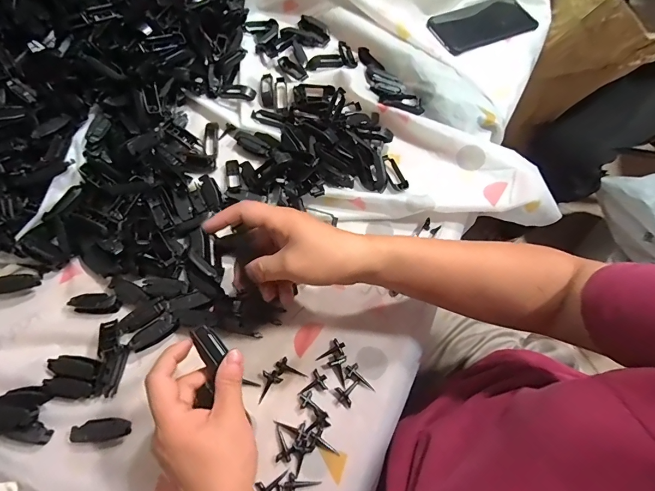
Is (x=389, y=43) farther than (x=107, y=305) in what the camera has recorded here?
Yes

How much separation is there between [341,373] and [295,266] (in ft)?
0.491

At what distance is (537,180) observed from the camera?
17.51 inches

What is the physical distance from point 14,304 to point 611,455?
524 millimetres

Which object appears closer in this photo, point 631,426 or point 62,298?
point 631,426

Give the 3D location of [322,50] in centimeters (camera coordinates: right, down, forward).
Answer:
(-0.9, -29.0, 52.1)

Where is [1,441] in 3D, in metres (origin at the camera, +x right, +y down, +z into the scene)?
(-0.301, 0.179, 0.340)

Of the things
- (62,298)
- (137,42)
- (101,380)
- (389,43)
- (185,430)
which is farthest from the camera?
(389,43)

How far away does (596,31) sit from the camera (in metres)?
0.527

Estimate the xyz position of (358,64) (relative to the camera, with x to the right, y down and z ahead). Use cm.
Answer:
(4.3, -25.9, 50.3)

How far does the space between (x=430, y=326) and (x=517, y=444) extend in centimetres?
23.0

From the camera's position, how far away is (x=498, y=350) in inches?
18.40

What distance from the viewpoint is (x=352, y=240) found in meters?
0.298

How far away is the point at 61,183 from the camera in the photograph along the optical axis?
1.289 ft

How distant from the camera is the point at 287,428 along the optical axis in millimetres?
360

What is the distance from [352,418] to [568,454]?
0.185 meters

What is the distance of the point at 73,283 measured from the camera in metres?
0.398

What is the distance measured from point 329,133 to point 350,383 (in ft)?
0.902

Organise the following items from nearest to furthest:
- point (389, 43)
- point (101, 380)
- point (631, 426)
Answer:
point (631, 426) < point (101, 380) < point (389, 43)

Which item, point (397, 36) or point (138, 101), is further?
point (397, 36)

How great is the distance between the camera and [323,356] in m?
0.384

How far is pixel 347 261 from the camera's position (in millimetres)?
288

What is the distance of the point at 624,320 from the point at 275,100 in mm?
432
